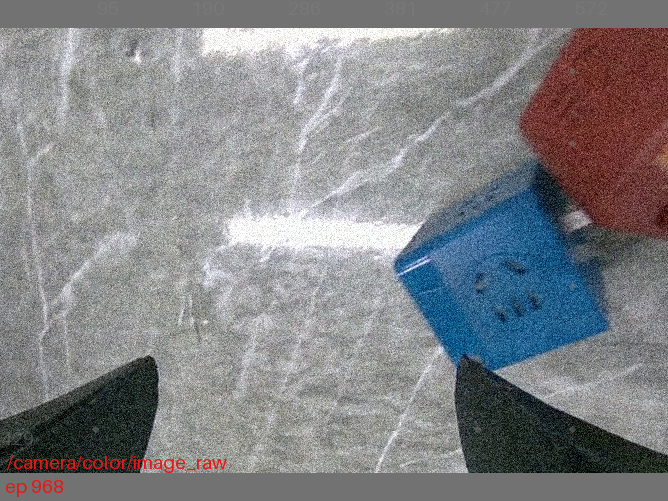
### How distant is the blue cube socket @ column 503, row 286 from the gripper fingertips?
roughly 0.084 m

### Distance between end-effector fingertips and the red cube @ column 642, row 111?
Estimated at 0.116 m.

